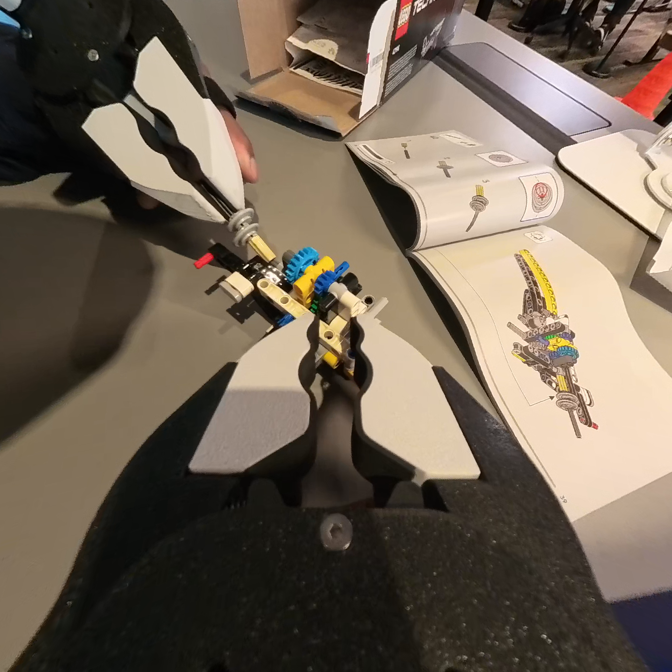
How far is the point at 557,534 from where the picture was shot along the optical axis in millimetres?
54

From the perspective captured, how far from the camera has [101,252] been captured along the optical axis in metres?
0.208

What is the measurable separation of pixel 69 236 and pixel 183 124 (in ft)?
0.461

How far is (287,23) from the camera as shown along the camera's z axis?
333mm

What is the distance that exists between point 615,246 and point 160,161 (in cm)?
35.5

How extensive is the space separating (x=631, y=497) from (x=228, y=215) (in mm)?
273

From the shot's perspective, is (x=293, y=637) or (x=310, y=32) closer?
(x=293, y=637)

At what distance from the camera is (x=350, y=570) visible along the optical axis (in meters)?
0.045

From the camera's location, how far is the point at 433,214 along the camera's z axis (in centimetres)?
20.0

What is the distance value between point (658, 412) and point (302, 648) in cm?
24.9

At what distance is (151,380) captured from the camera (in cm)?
16.7

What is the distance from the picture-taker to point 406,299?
0.681 feet

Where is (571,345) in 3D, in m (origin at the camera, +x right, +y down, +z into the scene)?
(0.159, 0.006, 0.190)

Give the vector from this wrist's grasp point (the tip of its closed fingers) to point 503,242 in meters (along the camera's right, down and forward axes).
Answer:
(0.133, -0.065, 0.078)

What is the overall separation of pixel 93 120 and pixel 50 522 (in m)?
0.208

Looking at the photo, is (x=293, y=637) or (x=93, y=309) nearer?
(x=293, y=637)

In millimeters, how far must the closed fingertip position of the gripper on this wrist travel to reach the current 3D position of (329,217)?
136

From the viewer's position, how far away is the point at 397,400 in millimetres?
82

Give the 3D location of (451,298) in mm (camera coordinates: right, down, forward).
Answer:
(77, -25, 188)

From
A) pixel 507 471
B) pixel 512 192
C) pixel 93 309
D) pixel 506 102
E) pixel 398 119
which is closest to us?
pixel 507 471

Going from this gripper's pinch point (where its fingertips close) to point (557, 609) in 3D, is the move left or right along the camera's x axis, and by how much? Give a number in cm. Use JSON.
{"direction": "right", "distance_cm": 3.4}

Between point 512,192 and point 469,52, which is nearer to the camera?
point 512,192

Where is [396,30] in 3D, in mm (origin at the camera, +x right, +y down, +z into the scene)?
(61, -304, 281)

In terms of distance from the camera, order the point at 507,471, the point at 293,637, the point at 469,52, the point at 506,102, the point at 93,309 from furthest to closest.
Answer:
1. the point at 469,52
2. the point at 506,102
3. the point at 93,309
4. the point at 507,471
5. the point at 293,637

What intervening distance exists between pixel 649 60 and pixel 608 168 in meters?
4.470

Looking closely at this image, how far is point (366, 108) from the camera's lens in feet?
1.009

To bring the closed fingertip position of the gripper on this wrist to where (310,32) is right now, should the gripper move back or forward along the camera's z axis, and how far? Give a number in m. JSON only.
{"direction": "forward", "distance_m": 0.193}
